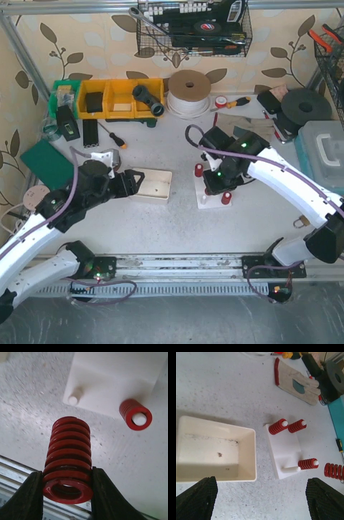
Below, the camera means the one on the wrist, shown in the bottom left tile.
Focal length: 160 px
- What would you say the width of the smaller red spring at <135, 413> is? A rough figure will do. Don't use digits.
- one inch
- The smaller red spring at <135, 413> or the white peg block at <124, 367>: which one is nearer the camera?
- the smaller red spring
- What's the depth to the large spring at <67, 456>? A rough figure will do. Don't use digits.
- four inches
